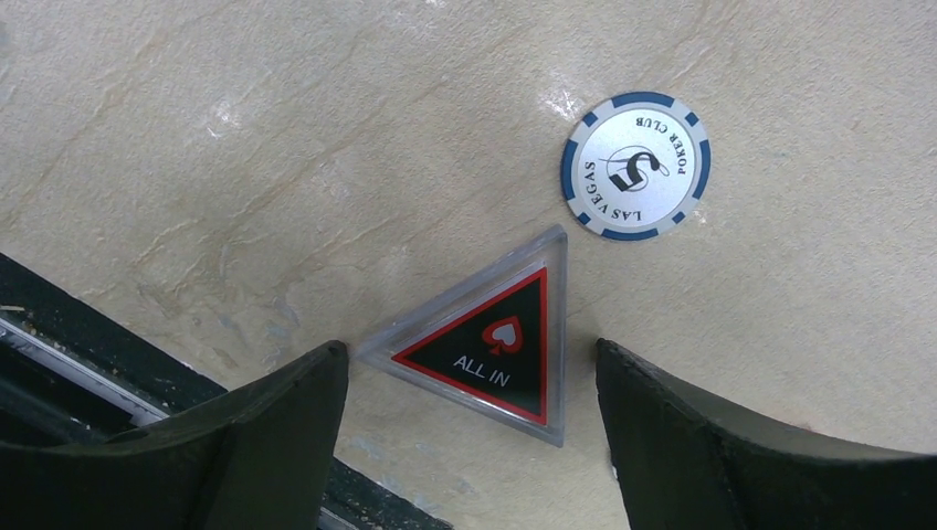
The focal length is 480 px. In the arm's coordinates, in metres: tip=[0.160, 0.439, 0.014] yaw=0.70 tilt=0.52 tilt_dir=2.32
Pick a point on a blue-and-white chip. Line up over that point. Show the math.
Blue-and-white chip: pixel (634, 166)
Where the gripper would land: (471, 352)
Error right in the picture ~ 0.045 m
Error up in the picture ~ 0.058 m
Picture right, in the arm's axes = (cos(yaw), sin(yaw)) = (cos(0.70), sin(0.70)) = (0.765, 0.644)
Picture up, in the arm's axes = (-sin(yaw), cos(yaw)) = (-0.644, 0.765)
Move = error right * picture right + error up * picture up = 0.045 * (0.765, 0.644) + 0.058 * (-0.644, 0.765) = (-0.003, 0.073) m
Goal = tip + move = (0.160, 0.439) + (-0.003, 0.073) = (0.157, 0.512) m
Length of the move = sqrt((-0.003)**2 + 0.073**2) = 0.073 m
Lined up before moving (within 0.02 m)? 0.073 >= 0.02, so no
